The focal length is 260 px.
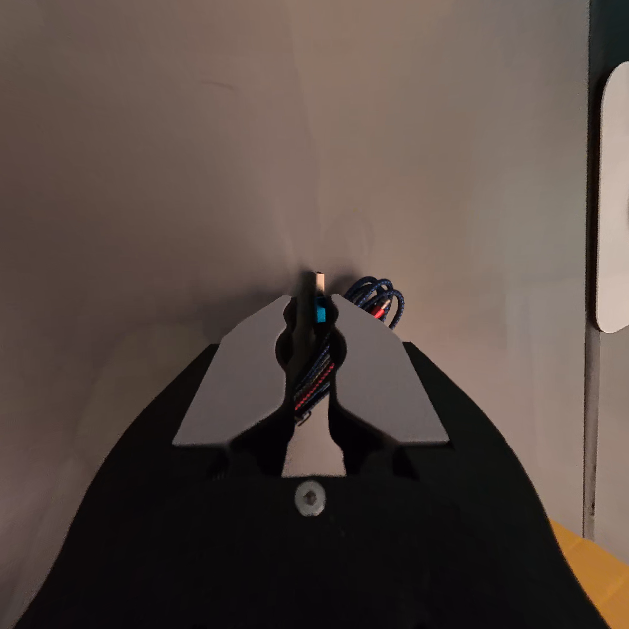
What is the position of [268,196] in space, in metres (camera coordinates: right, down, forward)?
(-0.024, -0.062, 0.139)

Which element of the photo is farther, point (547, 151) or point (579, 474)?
point (579, 474)

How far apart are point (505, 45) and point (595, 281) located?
211 millimetres

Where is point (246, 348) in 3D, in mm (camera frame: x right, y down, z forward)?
(-24, 12, 94)

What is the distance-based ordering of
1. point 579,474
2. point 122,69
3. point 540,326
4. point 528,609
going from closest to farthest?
point 528,609 → point 122,69 → point 540,326 → point 579,474

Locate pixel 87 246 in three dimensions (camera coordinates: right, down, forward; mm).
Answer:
(-100, -30, 117)

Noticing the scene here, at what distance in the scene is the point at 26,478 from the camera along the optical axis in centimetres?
12.2

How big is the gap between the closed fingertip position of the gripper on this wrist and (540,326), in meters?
0.21

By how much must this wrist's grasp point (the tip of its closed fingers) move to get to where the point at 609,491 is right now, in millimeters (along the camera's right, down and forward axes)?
(352, 217, 169)

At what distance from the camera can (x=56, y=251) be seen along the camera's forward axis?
11.3cm

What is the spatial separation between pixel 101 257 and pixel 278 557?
0.14 metres

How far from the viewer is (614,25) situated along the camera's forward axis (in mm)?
201

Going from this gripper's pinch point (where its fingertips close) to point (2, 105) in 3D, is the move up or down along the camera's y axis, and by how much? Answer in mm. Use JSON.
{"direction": "up", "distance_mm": 74}

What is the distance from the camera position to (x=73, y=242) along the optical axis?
11.5cm

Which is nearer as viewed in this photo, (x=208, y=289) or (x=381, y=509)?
(x=381, y=509)

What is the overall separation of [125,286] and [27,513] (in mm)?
116

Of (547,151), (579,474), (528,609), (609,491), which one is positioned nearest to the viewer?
(528,609)

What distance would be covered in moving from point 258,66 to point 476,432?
0.18 metres

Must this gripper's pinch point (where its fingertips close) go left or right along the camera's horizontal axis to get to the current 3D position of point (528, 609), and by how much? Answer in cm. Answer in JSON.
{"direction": "right", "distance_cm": 3.2}

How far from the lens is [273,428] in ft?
0.23

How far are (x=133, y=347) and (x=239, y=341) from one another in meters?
0.07

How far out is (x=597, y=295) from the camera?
0.24 meters

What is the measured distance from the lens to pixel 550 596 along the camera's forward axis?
0.137 feet

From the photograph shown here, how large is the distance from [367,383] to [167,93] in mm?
150

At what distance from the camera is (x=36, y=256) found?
111 mm

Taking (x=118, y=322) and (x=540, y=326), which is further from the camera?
(x=540, y=326)

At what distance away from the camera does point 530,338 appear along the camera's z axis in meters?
0.23
